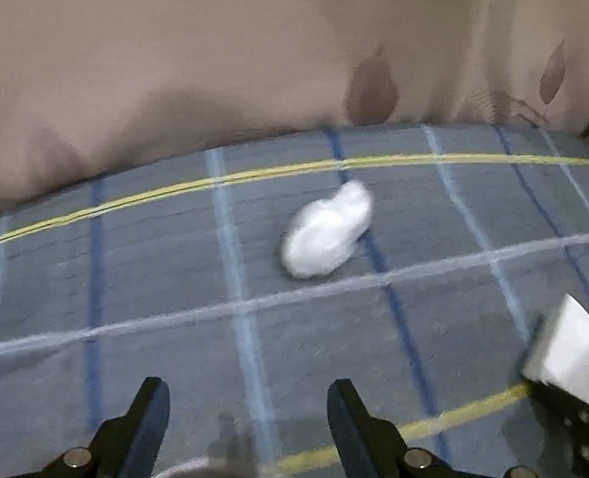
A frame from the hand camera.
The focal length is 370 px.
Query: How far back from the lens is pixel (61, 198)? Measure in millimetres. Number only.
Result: 284
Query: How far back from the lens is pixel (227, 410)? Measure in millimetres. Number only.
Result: 200
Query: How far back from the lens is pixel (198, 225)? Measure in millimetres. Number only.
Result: 278
